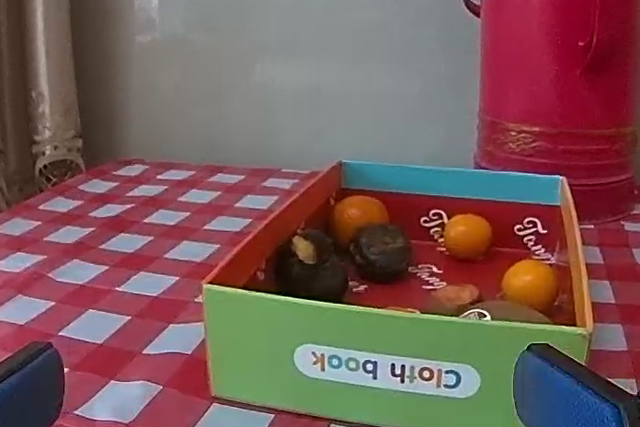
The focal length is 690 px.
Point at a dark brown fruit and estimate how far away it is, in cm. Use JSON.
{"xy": [381, 255], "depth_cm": 42.0}
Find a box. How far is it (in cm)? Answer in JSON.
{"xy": [360, 359], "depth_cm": 27.1}
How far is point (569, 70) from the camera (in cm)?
49.4
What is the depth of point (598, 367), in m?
0.314
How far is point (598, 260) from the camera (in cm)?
44.5
